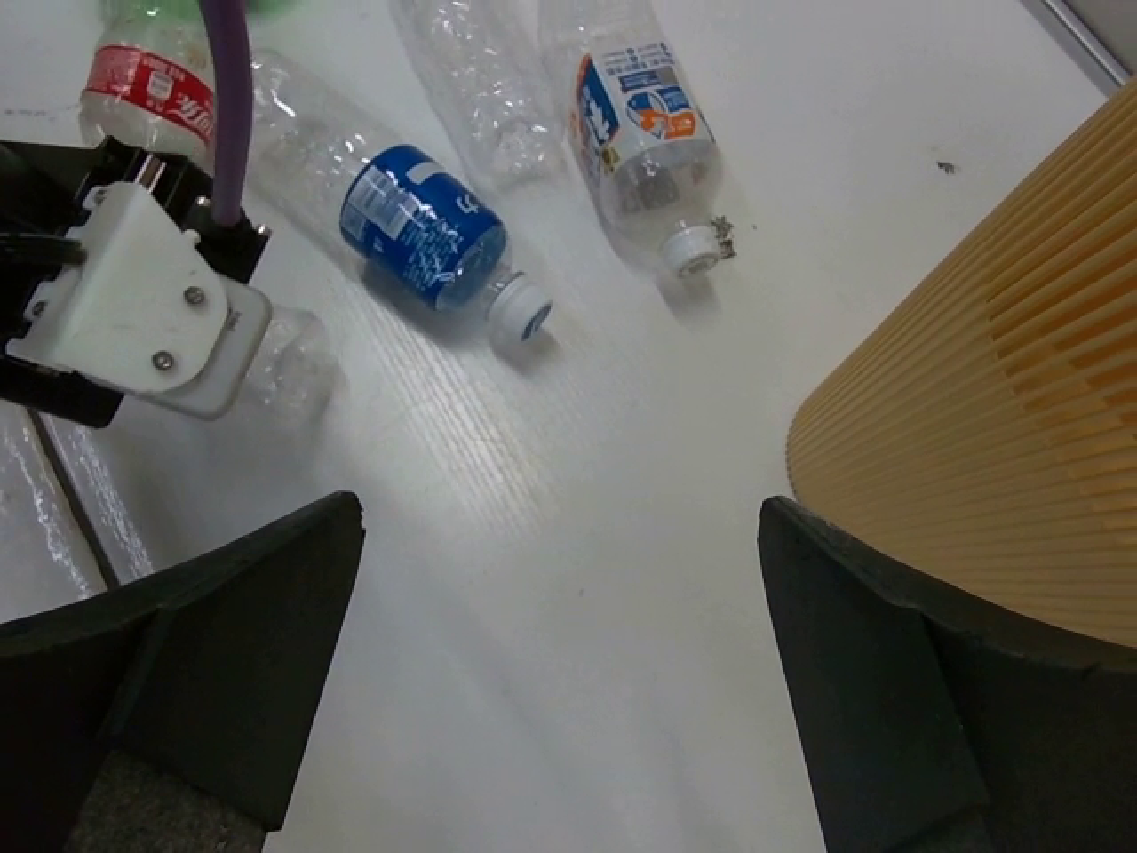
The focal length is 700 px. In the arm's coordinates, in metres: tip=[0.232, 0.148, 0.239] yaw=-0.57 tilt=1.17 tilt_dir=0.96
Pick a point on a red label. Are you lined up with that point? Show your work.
Red label: pixel (132, 75)
Where the gripper would land, going straight down: (532, 584)
Offset right in the image ≈ -0.221 m
Offset up in the image ≈ 0.255 m
Image right, in the arm's axes = (cos(yaw), sin(yaw)) = (cos(-0.57), sin(-0.57)) = (0.842, -0.540)
Image up, in the arm's axes = (-sin(yaw), cos(yaw)) = (0.540, 0.842)
Move = offset right * image right + offset up * image up = -0.221 * (0.842, -0.540) + 0.255 * (0.540, 0.842) = (-0.048, 0.334) m
New position = tip + move = (0.232, 0.148) + (-0.048, 0.334) = (0.184, 0.482) m
Length of the move = sqrt((-0.048)^2 + 0.334^2) = 0.337 m
Lined up (within 0.02 m)? 0.337 >= 0.02, so no
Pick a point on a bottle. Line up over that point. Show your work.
Bottle: pixel (365, 194)
Where the gripper would land, going straight down: (532, 584)
Offset right in the image ≈ -0.092 m
Offset up in the image ≈ 0.187 m
Image right, in the arm's axes = (cos(yaw), sin(yaw)) = (cos(-0.57), sin(-0.57)) = (0.842, -0.540)
Image up, in the arm's axes = (-sin(yaw), cos(yaw)) = (0.540, 0.842)
Move = offset right * image right + offset up * image up = -0.092 * (0.842, -0.540) + 0.187 * (0.540, 0.842) = (0.024, 0.207) m
New position = tip + move = (0.232, 0.148) + (0.024, 0.207) = (0.256, 0.355) m
Length of the move = sqrt(0.024^2 + 0.207^2) = 0.208 m
Lined up before moving (within 0.02 m)? 0.208 >= 0.02, so no
